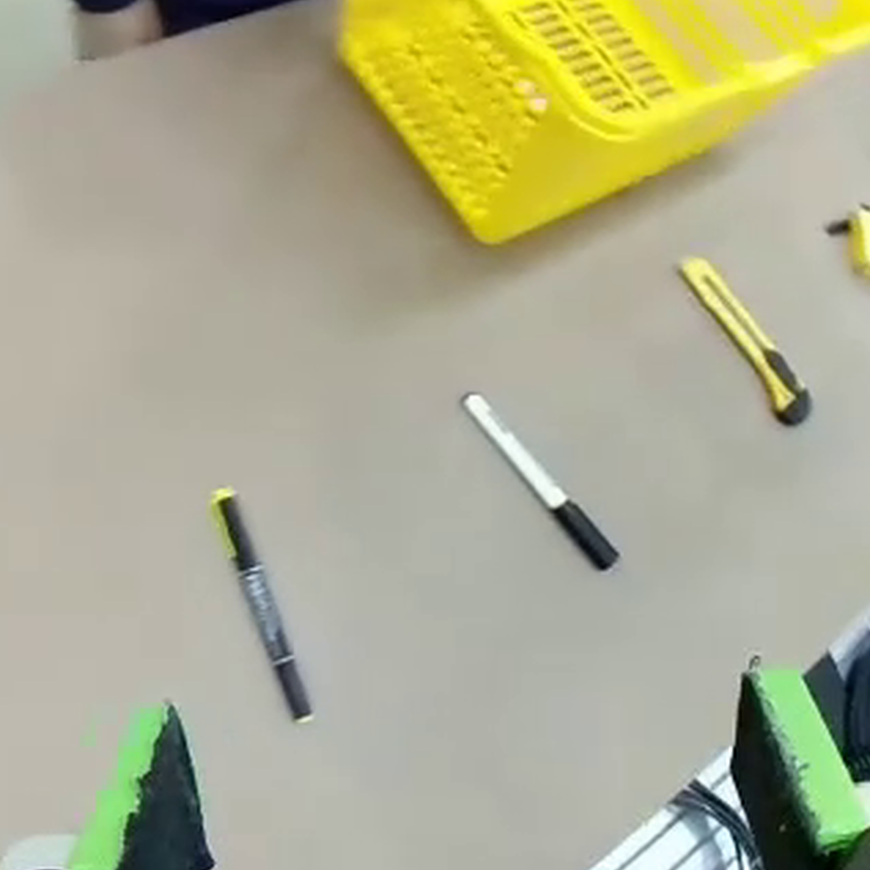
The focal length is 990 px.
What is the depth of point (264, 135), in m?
0.644
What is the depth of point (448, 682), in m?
0.545
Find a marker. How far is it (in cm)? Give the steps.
Pixel: (553, 498)
Edges: (466, 395), (611, 564)
Size in the image = √((611 - 466)² + (564 - 395)²) = 223 px
True size ≈ 13.7 cm
Distance = focal length · true size / size in the image = 990 · 13.7 / 223 = 60.8 cm
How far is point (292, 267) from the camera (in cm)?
61.3
